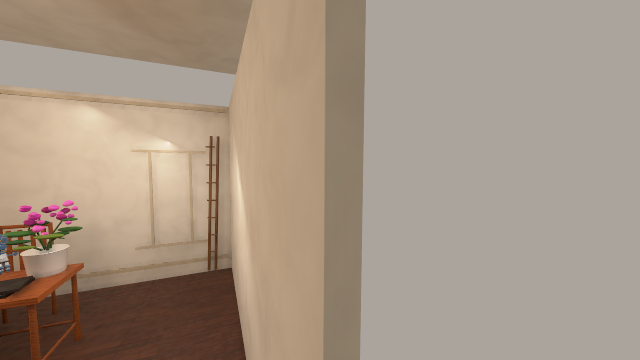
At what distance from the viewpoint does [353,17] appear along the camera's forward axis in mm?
517

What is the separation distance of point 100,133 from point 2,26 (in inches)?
56.14

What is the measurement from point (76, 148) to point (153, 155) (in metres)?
0.857

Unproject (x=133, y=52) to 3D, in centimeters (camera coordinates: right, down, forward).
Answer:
(-266.6, -182.3, 338.6)

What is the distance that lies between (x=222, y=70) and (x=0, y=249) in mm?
3363

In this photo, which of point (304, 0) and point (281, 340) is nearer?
point (304, 0)

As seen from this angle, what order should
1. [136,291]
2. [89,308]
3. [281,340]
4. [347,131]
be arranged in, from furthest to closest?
[136,291], [89,308], [281,340], [347,131]

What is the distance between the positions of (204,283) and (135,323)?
947mm

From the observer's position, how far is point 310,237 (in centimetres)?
59.7

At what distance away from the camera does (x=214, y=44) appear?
3.149 metres

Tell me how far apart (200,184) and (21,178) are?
2.006 metres

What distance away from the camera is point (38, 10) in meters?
2.466

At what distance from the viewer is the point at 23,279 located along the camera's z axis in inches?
76.44

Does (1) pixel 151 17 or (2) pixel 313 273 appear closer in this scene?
(2) pixel 313 273

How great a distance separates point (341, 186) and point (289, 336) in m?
0.596

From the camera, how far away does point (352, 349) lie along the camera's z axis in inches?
22.44

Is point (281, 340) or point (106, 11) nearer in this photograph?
point (281, 340)

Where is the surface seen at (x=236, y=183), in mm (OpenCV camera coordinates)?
(-962, 40, 2728)

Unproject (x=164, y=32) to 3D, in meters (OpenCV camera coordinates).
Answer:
(-1.882, -1.785, 2.867)

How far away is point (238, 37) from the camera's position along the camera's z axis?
297.3 cm

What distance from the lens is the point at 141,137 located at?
3433 millimetres

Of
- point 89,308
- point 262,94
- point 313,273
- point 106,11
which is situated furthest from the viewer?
point 89,308

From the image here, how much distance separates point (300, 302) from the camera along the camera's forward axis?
2.236ft
